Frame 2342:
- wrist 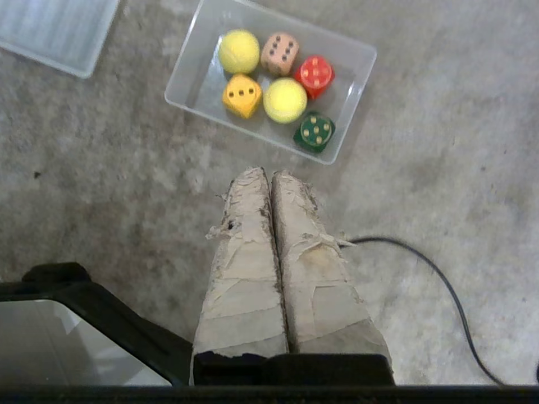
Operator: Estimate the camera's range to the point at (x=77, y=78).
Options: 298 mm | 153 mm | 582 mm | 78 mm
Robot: 582 mm
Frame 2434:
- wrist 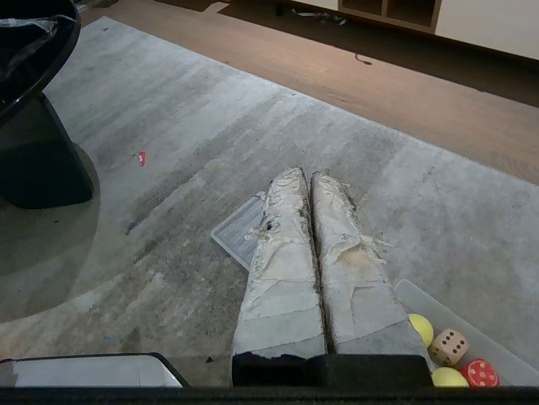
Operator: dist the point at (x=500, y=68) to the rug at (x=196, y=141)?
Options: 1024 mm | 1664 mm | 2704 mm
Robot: 1024 mm
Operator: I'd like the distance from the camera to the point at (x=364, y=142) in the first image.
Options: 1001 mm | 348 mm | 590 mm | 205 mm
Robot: 590 mm
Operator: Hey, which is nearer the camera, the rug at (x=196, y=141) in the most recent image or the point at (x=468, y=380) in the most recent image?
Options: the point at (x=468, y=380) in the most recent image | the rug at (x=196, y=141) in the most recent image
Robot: the point at (x=468, y=380) in the most recent image
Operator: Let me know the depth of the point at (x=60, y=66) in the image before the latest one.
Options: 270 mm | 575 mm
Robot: 575 mm
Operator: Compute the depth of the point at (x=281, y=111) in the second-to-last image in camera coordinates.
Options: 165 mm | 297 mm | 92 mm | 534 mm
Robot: 534 mm
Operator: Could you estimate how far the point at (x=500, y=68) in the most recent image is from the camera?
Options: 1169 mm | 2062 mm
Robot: 1169 mm
